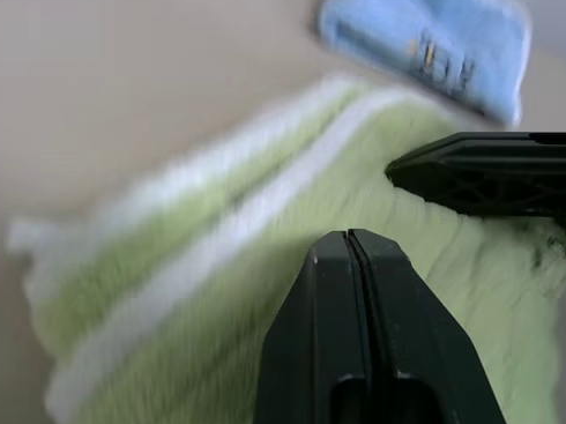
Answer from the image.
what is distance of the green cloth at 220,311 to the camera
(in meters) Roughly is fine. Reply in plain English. The range from the camera to the green cloth at 220,311 is 0.09 meters.
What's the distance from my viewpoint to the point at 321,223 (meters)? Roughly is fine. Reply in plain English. The point at 321,223 sits 0.12 meters from the camera.
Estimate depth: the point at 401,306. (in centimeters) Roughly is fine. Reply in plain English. Relative to the camera, the point at 401,306 sits at a depth of 7 centimeters.
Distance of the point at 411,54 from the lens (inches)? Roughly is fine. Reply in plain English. Along the camera's viewing axis, the point at 411,54 is 14 inches out.
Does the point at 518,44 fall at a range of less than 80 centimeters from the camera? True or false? true
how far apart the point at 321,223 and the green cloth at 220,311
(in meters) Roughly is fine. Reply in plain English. In the real scene, the point at 321,223 and the green cloth at 220,311 are separated by 0.04 meters, point to point.
